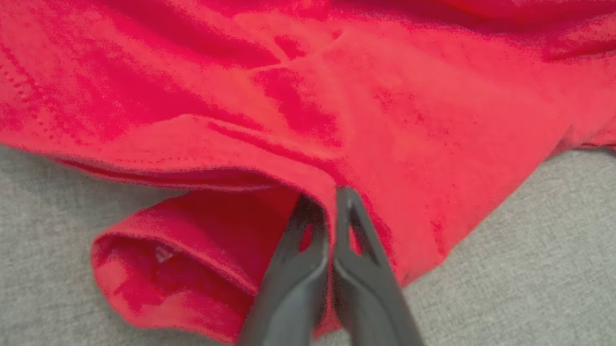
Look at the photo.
### Let me know the depth of the spot at (610, 152). In cm, please. Digits only.
22.0

### depth check: the spot at (315, 160) beyond the spot at (30, 259)? Return a boolean.
true

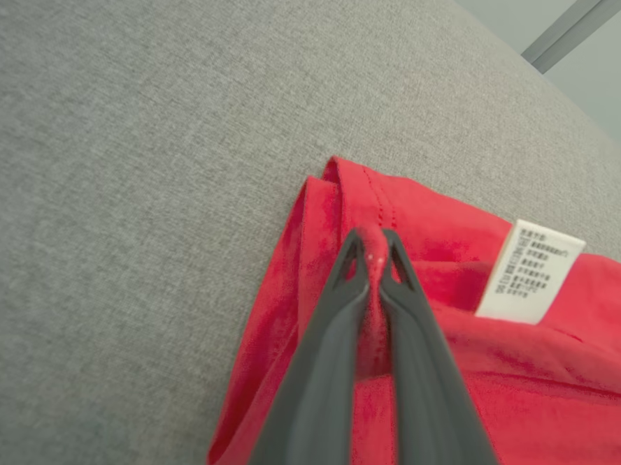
### Let me know the depth of the spot at (504, 312). In cm, please. Digits only.
12.0

### depth check: the spot at (441, 121) beyond the spot at (26, 255)? Return a boolean.
true

